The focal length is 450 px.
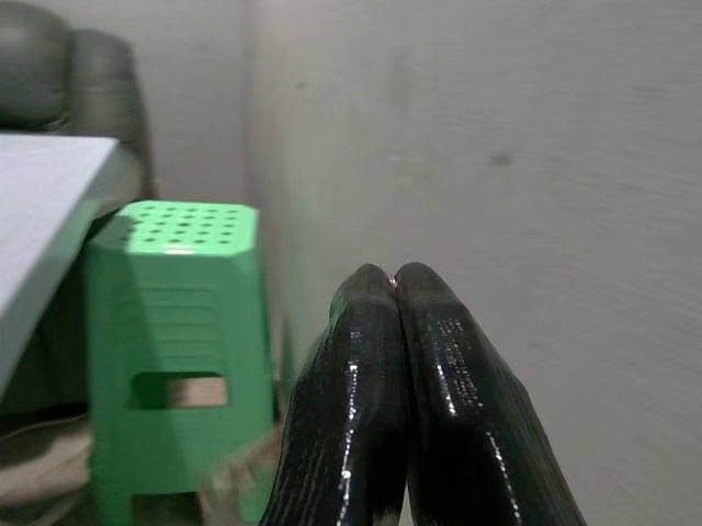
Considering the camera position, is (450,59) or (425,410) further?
(450,59)

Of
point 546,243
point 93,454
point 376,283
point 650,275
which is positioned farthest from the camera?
point 93,454

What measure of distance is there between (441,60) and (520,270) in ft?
0.589

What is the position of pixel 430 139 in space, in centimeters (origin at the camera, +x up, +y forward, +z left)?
(9.5, 36.2, -6.7)

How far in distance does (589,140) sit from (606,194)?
0.093 feet

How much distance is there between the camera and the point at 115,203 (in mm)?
797

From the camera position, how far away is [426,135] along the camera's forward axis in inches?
14.56

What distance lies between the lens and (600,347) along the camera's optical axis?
0.705 ft

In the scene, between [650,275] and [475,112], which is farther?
[475,112]

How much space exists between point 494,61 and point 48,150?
807mm

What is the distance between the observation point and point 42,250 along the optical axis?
0.433 meters

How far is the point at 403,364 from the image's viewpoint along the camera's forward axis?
6.7cm

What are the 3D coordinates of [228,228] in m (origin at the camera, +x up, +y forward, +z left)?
(0.049, 0.796, 0.216)

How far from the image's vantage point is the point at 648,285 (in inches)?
7.50

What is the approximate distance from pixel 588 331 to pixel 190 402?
0.773m

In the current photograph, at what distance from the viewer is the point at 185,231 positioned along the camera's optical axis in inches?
30.51

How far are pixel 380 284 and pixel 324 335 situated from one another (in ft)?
0.065

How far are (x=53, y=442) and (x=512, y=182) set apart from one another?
1.046 m

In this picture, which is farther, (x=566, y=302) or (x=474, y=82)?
(x=474, y=82)

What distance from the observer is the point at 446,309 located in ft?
0.235

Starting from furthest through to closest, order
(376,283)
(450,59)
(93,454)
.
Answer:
(93,454) > (450,59) > (376,283)

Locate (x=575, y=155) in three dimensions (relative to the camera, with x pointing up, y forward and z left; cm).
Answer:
(5.1, 22.4, -11.5)

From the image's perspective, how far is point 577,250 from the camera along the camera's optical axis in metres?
0.225
